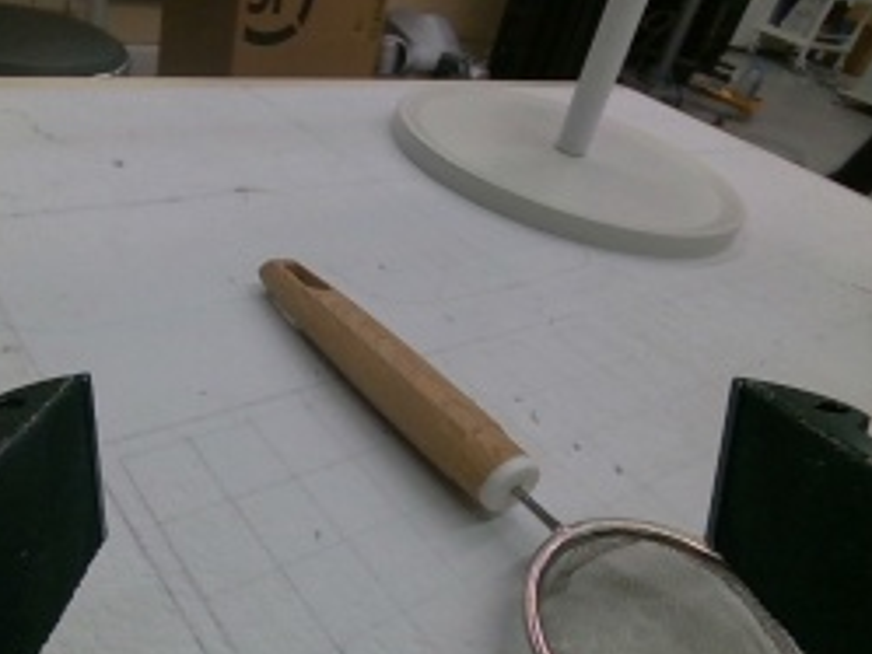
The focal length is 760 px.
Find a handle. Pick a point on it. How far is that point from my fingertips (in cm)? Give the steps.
Where the fingertips would meet: at (397, 431), depth ≈ 11.4 cm
Handle: at (397, 382), depth ≈ 22.6 cm
Ahead = object depth - fingertip depth = 22.6 - 11.4 = 11.2 cm
Right of the fingertips ≈ 0.9 cm
Down from the fingertips ≈ -0.7 cm
Straight-line distance = √(ahead² + right² + down²) = √(11.2² + 0.9² + (-0.7)²) = 11.3 cm
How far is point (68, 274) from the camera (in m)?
0.264
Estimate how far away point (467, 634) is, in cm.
18.0
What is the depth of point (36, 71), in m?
1.014
